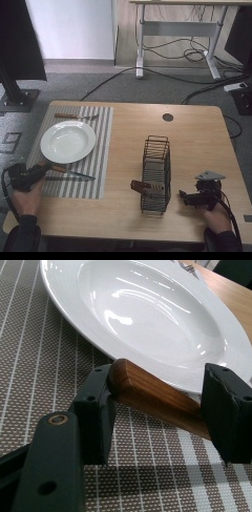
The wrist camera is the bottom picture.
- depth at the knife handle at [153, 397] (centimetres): 9.5
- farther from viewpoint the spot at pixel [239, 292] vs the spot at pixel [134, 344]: spot at pixel [239, 292]
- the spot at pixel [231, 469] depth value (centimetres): 16.7
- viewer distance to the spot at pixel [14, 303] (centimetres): 18.2
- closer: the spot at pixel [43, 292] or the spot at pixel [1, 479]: spot at pixel [1, 479]
